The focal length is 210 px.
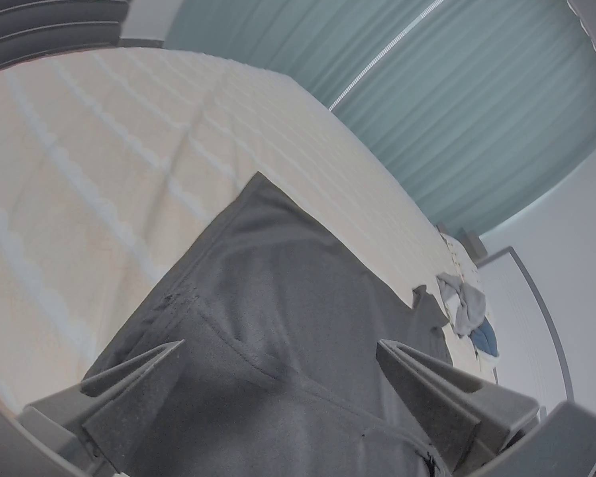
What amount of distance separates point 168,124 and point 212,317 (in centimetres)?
25.9

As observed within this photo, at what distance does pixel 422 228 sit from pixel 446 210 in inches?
33.66

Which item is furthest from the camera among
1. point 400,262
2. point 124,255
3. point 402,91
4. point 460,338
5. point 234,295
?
point 402,91

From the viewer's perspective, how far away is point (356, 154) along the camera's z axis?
0.836 meters

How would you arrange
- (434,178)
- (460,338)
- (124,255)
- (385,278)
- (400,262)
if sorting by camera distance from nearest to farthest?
1. (124,255)
2. (385,278)
3. (400,262)
4. (460,338)
5. (434,178)

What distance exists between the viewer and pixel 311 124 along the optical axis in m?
0.652

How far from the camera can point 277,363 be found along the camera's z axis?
0.158 m

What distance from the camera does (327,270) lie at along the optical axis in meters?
0.269

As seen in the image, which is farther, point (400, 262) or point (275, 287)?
point (400, 262)

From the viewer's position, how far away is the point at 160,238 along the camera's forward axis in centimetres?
15.5

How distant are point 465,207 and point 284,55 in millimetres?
1837

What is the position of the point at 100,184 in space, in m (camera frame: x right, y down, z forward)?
(-0.176, -0.051, 0.134)

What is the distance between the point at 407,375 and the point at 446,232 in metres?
1.947

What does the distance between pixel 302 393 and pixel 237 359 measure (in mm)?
70

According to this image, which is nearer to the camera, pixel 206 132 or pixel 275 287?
pixel 275 287

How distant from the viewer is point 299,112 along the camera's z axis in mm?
654

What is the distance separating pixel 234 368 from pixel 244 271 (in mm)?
86

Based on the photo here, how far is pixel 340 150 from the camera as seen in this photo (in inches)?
26.85

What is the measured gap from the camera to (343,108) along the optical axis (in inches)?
51.46

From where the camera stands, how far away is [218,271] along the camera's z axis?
17.1 cm

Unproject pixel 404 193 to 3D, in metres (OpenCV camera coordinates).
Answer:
(0.636, -0.269, 1.159)

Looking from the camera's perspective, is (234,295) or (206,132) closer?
(234,295)

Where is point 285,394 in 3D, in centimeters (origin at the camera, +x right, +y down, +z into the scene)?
(-0.9, 12.9, 14.5)
